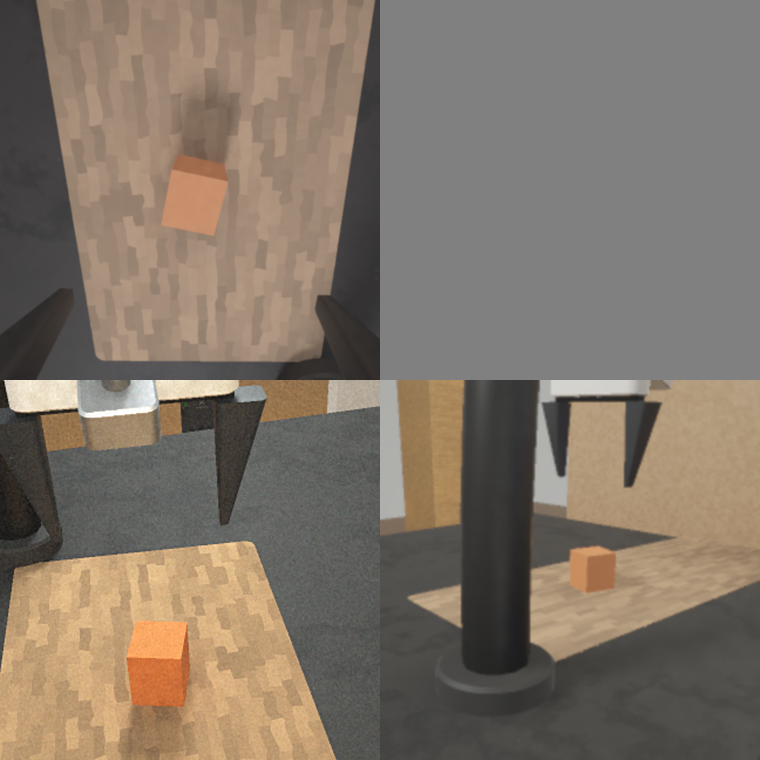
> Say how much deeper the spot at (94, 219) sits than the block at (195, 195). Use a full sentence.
The extra depth of the spot at (94, 219) over the block at (195, 195) is 6.3 centimetres.
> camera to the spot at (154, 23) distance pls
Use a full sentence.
The spot at (154, 23) has a depth from the camera of 22.2 centimetres.
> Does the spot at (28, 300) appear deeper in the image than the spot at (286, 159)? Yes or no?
yes
